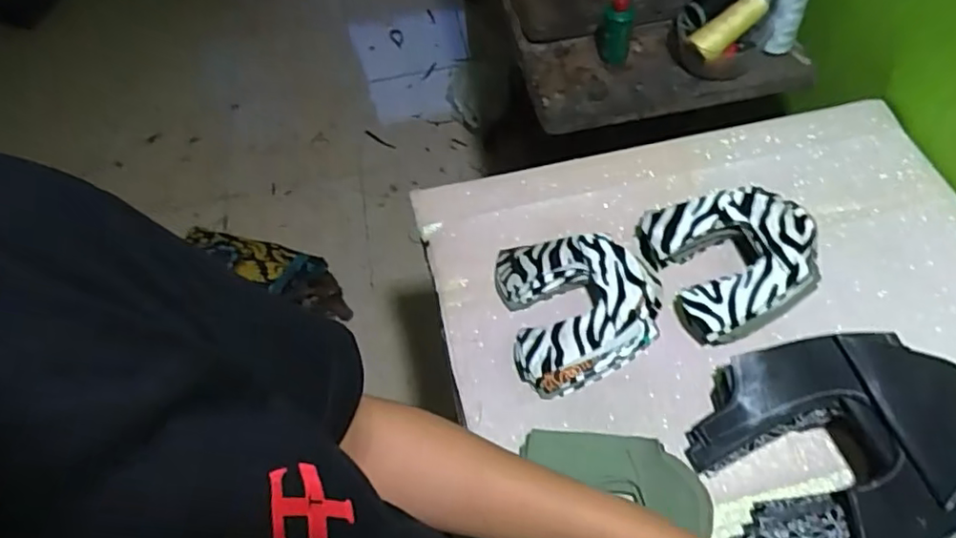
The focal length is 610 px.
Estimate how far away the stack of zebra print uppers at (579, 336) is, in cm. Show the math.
Edges: (495, 288), (660, 288)
Real size ≈ 17.4 cm
Apparent size = 660 − 495 = 165 px
Depth = focal length × real size / apparent size = 610 × 17.4 / 165 = 64.3 cm
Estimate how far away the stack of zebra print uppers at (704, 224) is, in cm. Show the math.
Edges: (677, 307), (815, 221)
Real size ≈ 17.2 cm
Apparent size = √((815 − 677)² + (307 − 221)²) = 163 px
Depth = focal length × real size / apparent size = 610 × 17.2 / 163 = 64.4 cm
